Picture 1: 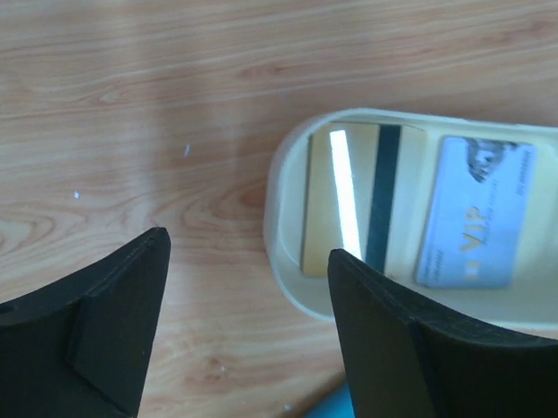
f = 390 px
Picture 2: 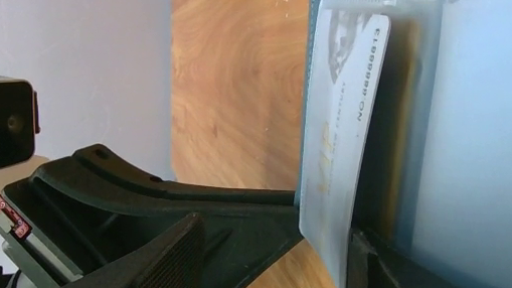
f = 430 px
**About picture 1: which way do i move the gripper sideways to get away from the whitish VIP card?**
Left.

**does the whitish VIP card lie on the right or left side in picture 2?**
Right.

